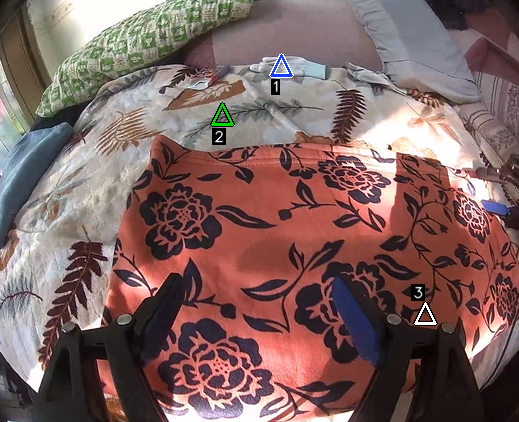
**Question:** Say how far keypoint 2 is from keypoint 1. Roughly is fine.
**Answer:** The distance is about 0.24 meters.

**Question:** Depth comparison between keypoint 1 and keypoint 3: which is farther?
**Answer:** Keypoint 1, by depth.

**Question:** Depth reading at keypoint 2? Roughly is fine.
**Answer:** 0.32 meters, roughly.

